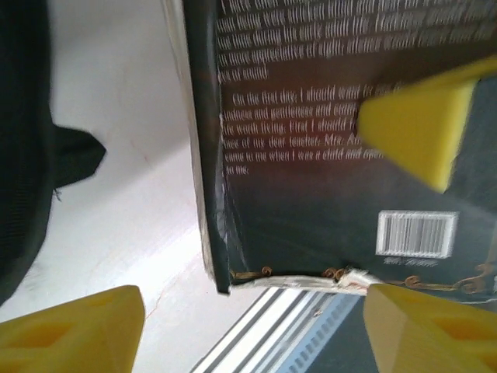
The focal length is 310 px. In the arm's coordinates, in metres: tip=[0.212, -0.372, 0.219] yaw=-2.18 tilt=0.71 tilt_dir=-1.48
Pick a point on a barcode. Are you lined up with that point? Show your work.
Barcode: pixel (415, 233)
Going straight down, the gripper lands at: (125, 224)
Gap right in the picture ~ 0.084 m
Gap up in the picture ~ 0.012 m, ignoring height (the point only appears below the landing spot because of the viewpoint)
Picture right, in the arm's axes = (cos(yaw), sin(yaw)) = (cos(-2.18), sin(-2.18)) = (-0.572, -0.820)
Picture up, in the arm's axes = (-sin(yaw), cos(yaw)) = (0.820, -0.572)
Move = gap right * picture right + gap up * picture up = 0.084 * (-0.572, -0.820) + 0.012 * (0.820, -0.572) = (-0.038, -0.076) m
Target = tip + move = (0.212, -0.372) + (-0.038, -0.076) = (0.174, -0.448) m
Distance to move = sqrt((-0.038)**2 + (-0.076)**2) = 0.085 m
Lined up (within 0.02 m)? 0.085 >= 0.02, so no
